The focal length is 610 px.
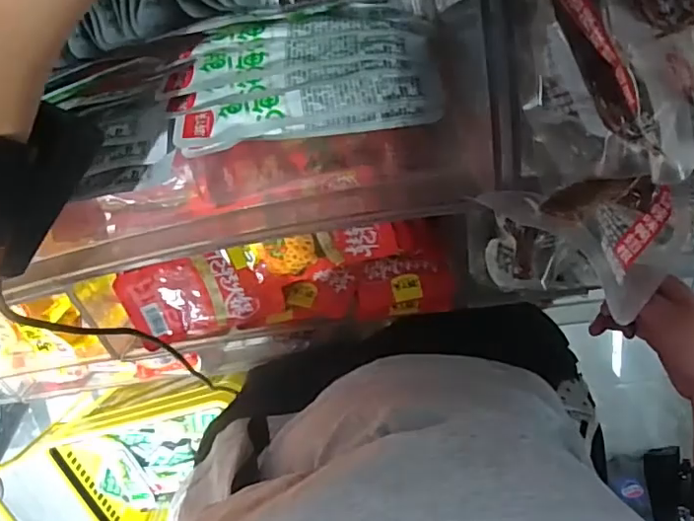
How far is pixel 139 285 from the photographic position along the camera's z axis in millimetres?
467

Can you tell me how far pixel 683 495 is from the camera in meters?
0.381

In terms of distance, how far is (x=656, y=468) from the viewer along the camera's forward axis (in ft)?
1.375

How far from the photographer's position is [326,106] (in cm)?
29.6

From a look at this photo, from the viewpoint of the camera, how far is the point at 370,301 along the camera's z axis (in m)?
0.484

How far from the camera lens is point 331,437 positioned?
0.379m
